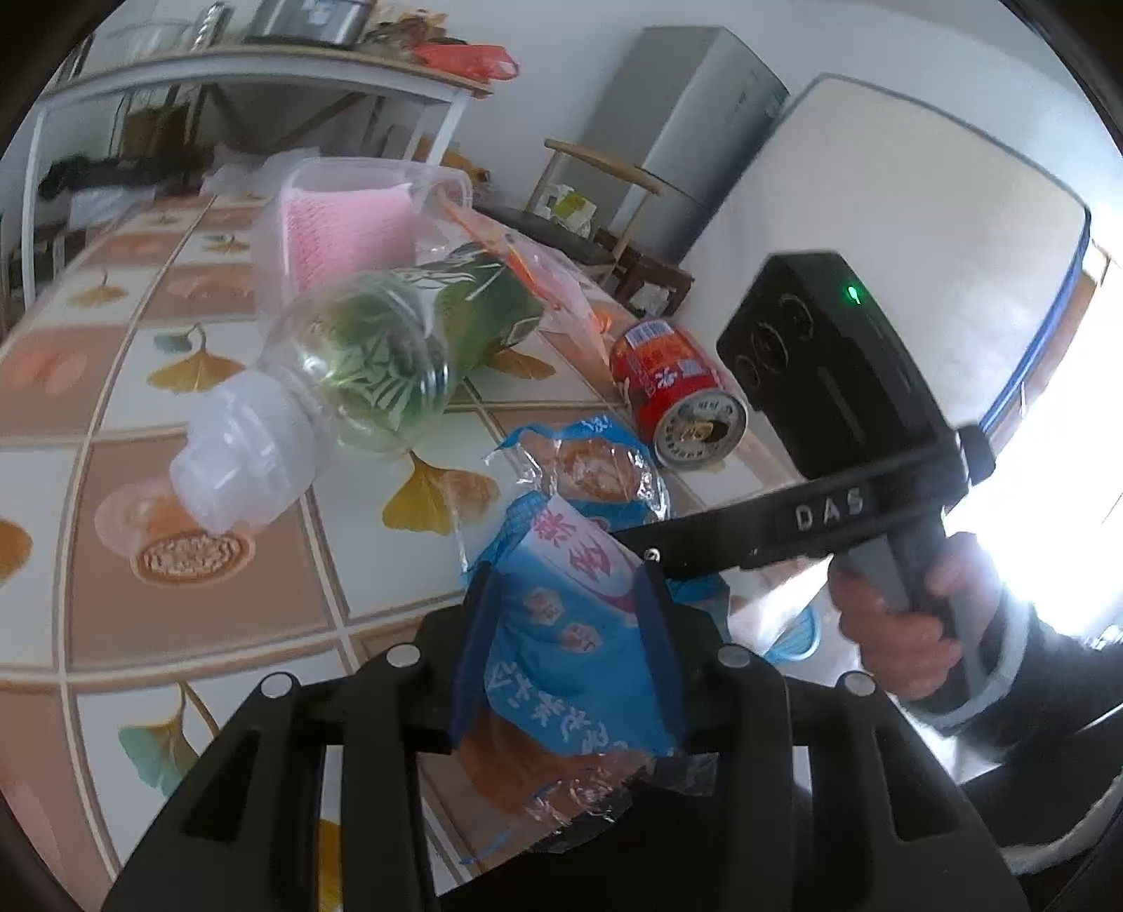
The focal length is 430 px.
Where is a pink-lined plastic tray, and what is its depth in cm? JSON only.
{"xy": [344, 225], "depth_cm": 14.7}
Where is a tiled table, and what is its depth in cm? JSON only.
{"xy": [211, 583], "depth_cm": 9.3}
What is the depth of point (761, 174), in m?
1.40
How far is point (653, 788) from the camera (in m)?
0.11
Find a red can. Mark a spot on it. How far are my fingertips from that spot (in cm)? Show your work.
Where the fingertips would meet: pixel (560, 585), depth ≈ 13.1 cm
Red can: pixel (674, 393), depth ≈ 22.0 cm
Forward = object depth - fingertip depth = 22.0 - 13.1 = 8.9 cm
Right of the fingertips ≈ 6.0 cm
Down from the fingertips ≈ -7.6 cm
Total distance = sqrt(forward^2 + right^2 + down^2) = sqrt(8.9^2 + 6.0^2 + (-7.6)^2) = 13.2 cm
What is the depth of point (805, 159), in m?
1.23
